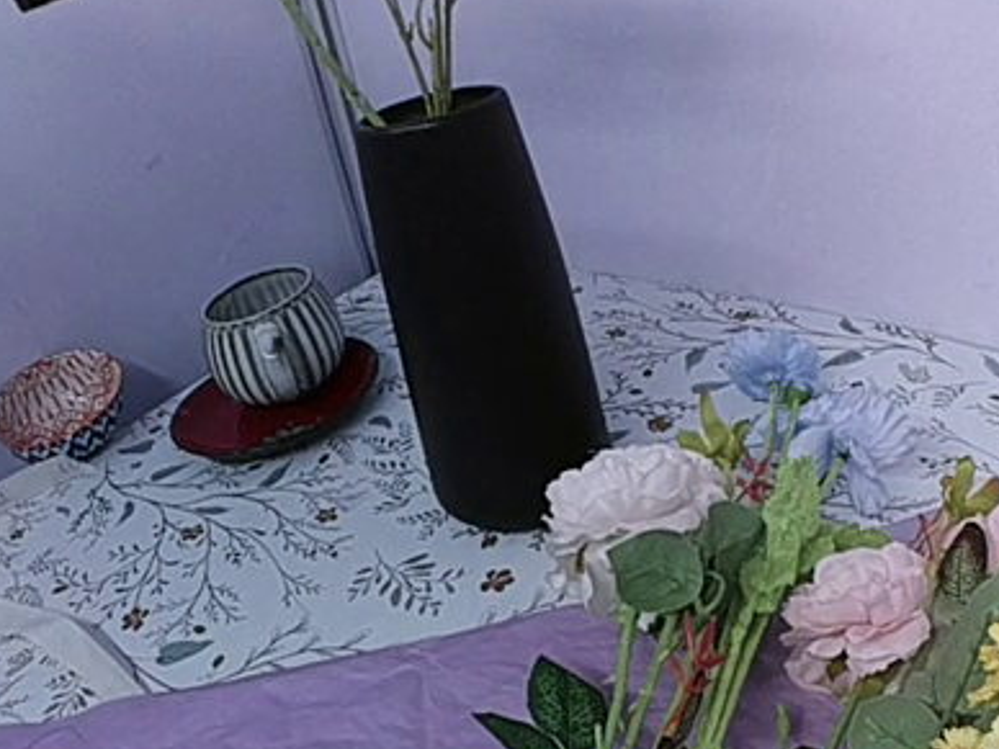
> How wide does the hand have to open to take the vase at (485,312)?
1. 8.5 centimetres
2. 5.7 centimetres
1
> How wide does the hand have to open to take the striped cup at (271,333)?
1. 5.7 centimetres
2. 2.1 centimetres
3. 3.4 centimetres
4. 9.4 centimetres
4
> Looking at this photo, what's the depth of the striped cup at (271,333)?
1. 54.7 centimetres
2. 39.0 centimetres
1
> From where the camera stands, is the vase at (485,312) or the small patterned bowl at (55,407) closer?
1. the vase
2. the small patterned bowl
1
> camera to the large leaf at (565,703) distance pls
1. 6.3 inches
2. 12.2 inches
2
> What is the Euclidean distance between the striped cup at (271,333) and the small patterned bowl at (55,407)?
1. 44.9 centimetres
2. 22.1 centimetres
2
